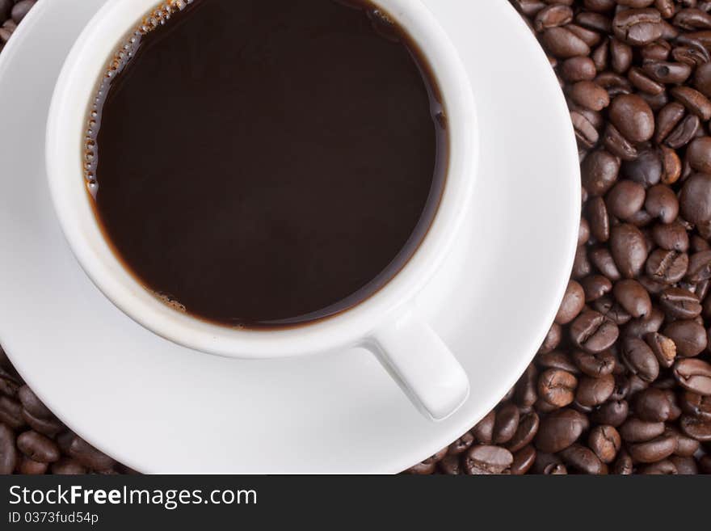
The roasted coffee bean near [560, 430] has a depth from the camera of 291mm.
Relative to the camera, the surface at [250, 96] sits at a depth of 238mm.
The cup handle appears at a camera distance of 219mm.
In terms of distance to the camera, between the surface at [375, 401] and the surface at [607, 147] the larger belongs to the surface at [607, 147].
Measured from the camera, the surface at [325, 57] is 238mm away.
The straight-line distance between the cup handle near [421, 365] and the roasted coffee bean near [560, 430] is 84mm.
